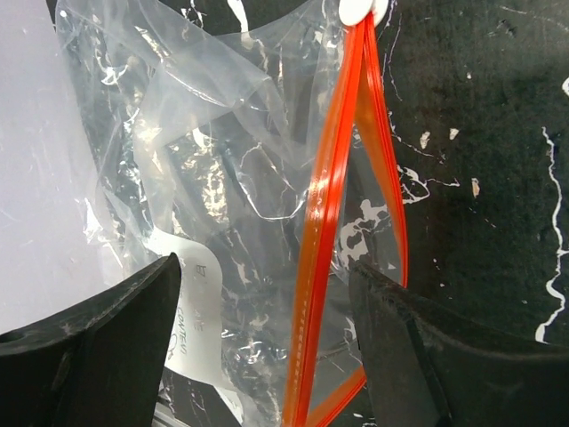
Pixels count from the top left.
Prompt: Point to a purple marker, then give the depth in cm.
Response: I can't spot any purple marker.

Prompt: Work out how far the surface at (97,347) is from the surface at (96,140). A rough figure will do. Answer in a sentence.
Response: A straight line from the surface at (97,347) to the surface at (96,140) would be 29 cm long.

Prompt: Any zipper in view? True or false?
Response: true

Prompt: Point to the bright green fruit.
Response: I can't tell, because I don't see any bright green fruit.

